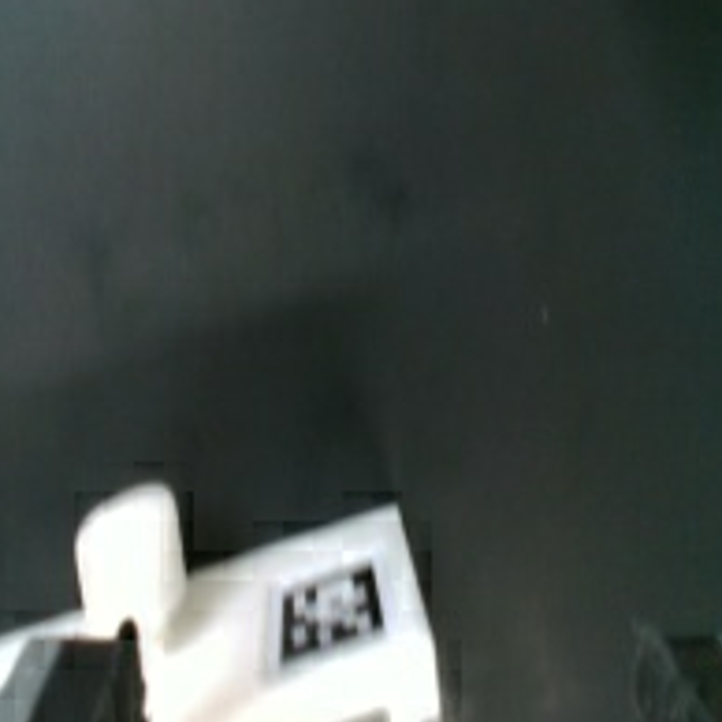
Input: How far away does the point at <24, 20> sit from the point where this was shot, in inches?
Output: 4.9
Input: If I'm looking through this camera, how far away is the point at <351, 351>, in inches?
Output: 5.5
Input: Estimate the camera's range to the point at <254, 42>. [inches]
Output: 5.1
